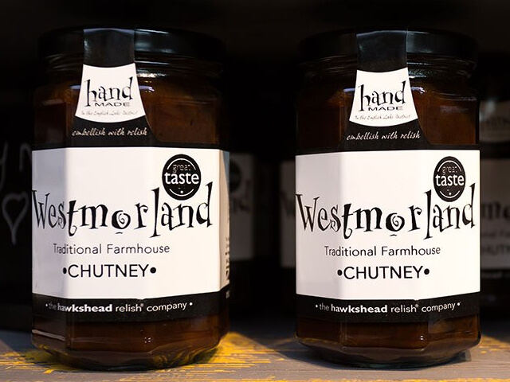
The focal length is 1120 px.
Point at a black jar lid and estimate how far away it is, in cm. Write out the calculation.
Location: (141, 43)
Edges: (39, 40), (224, 46)
Span in the image = sqrt((224 - 39)**2 + (46 - 40)**2) = 185 px
Actual span ~ 6.5 cm
Depth = focal length * actual span / span in the image = 1120 * 6.5 / 185 = 39.4 cm
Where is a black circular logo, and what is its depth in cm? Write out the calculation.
Location: (449, 179)
Edges: (449, 157), (449, 200)
Span in the image = 200 - 157 = 43 px
Actual span ~ 1.5 cm
Depth = focal length * actual span / span in the image = 1120 * 1.5 / 43 = 39.1 cm
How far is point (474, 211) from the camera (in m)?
0.404
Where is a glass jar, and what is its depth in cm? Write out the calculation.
Location: (130, 197)
Edges: (130, 30), (130, 367)
Span in the image = 367 - 30 = 337 px
Actual span ~ 11.7 cm
Depth = focal length * actual span / span in the image = 1120 * 11.7 / 337 = 38.9 cm
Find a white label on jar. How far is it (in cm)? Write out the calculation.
Location: (129, 222)
Edges: (33, 224), (226, 220)
Span in the image = sqrt((226 - 33)**2 + (224 - 220)**2) = 193 px
Actual span ~ 6.7 cm
Depth = focal length * actual span / span in the image = 1120 * 6.7 / 193 = 38.9 cm
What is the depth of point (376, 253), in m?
0.390
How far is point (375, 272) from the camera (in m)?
0.390
